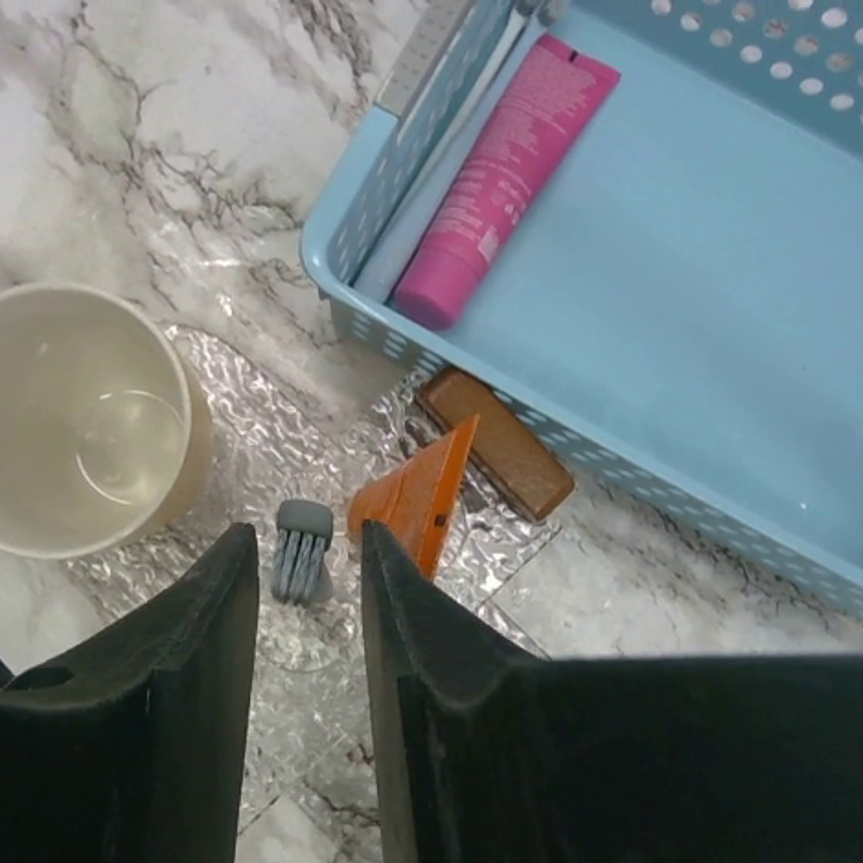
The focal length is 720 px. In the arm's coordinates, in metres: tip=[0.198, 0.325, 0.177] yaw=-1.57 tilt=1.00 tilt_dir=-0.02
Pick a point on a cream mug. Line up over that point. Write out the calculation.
Cream mug: pixel (63, 422)
Where the gripper would land: (312, 543)
Error right in the image ~ -0.103 m
Error up in the image ~ 0.051 m
Image right, in the arm's axes = (cos(yaw), sin(yaw)) = (cos(-1.57), sin(-1.57)) = (0.001, -1.000)
Image up, in the arm's axes = (-sin(yaw), cos(yaw)) = (1.000, 0.001)
Move = error right * image right + error up * image up = -0.103 * (0.001, -1.000) + 0.051 * (1.000, 0.001) = (0.051, 0.103) m
Goal = tip + move = (0.198, 0.325) + (0.051, 0.103) = (0.249, 0.428) m
Length of the move = sqrt(0.051**2 + 0.103**2) = 0.115 m
Lined up before the move (within 0.02 m)? 0.115 >= 0.02, so no
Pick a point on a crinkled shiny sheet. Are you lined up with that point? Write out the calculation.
Crinkled shiny sheet: pixel (308, 707)
Where the gripper would land: (312, 543)
Error right in the image ~ -0.002 m
Error up in the image ~ -0.068 m
Image right, in the arm's axes = (cos(yaw), sin(yaw)) = (cos(-1.57), sin(-1.57)) = (0.001, -1.000)
Image up, in the arm's axes = (-sin(yaw), cos(yaw)) = (1.000, 0.001)
Move = error right * image right + error up * image up = -0.002 * (0.001, -1.000) + (-0.068) * (1.000, 0.001) = (-0.068, 0.002) m
Goal = tip + move = (0.198, 0.325) + (-0.068, 0.002) = (0.130, 0.327) m
Length of the move = sqrt((-0.068)**2 + 0.002**2) = 0.068 m
Lined up (within 0.02 m)? 0.068 >= 0.02, so no
